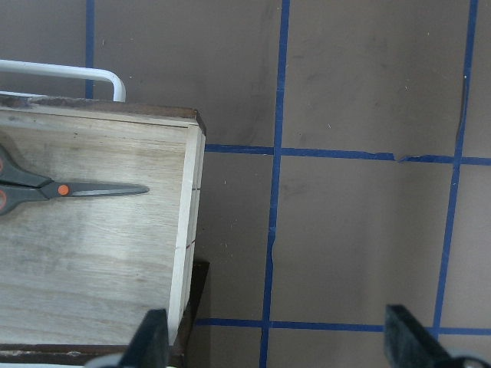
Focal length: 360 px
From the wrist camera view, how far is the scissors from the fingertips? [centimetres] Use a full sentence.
The scissors sits 30.5 cm from the gripper's fingertips.
